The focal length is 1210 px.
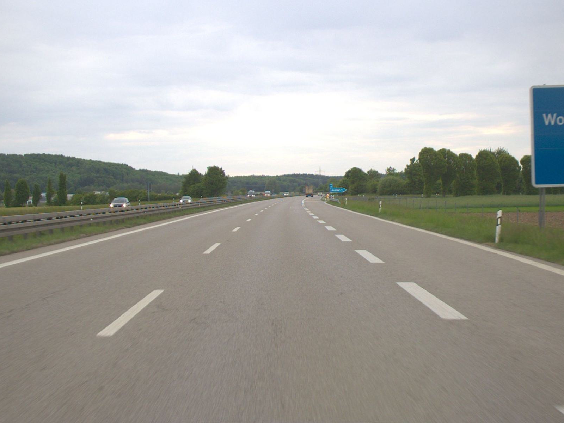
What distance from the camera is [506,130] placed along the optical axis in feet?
123

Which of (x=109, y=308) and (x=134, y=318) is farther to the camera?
(x=109, y=308)

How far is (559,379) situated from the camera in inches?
394

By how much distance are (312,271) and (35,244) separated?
12308 millimetres

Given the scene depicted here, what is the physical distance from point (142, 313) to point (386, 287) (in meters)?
5.48

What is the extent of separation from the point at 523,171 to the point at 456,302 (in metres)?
20.9

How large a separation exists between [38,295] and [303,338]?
6.60m

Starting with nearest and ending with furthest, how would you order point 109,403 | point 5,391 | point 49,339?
point 109,403, point 5,391, point 49,339

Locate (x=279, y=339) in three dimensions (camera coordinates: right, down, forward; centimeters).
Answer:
(-3, 133, 1261)

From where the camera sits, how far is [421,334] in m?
13.2

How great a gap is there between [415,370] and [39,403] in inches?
132

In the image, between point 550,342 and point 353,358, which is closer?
point 353,358

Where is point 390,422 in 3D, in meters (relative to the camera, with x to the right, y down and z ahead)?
(0.72, 1.40, 8.08)

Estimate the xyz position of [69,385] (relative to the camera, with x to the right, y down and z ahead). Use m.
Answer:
(-1.69, 1.37, 9.60)

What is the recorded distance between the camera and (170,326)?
13.8 metres

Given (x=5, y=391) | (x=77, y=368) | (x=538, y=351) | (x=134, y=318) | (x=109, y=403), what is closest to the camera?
(x=109, y=403)

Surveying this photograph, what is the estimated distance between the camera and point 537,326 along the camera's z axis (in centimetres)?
1391

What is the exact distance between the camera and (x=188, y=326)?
13.8m

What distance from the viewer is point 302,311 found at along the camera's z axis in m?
15.6

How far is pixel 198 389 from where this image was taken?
944cm

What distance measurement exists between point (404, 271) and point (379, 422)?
15.4 m

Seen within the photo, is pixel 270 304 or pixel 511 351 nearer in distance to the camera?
pixel 511 351

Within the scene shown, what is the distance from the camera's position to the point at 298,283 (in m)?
20.2
